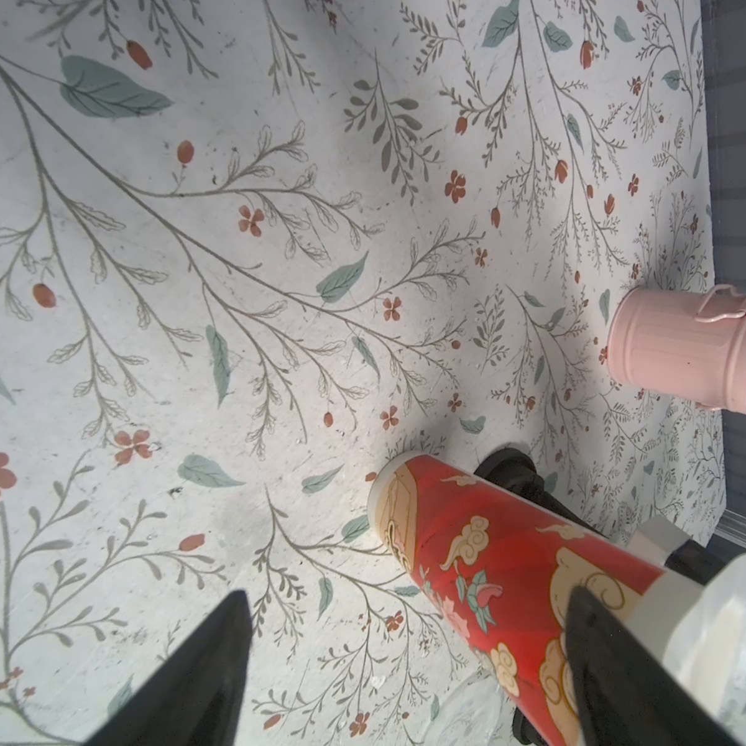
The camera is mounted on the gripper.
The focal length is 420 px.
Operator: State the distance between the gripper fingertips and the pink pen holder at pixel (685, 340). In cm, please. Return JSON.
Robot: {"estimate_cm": 35.1}
